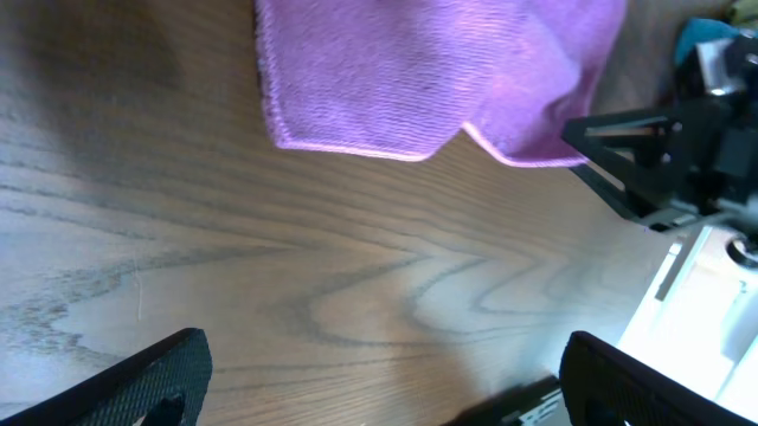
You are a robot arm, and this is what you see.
> how far is the cloth at pixel (387, 72) in front of gripper along the direction its pointing
113 millimetres
> how much up/down does the arm need to go, in the end effector's frame, to face the cloth at pixel (387, 72) straight on
53 millimetres up
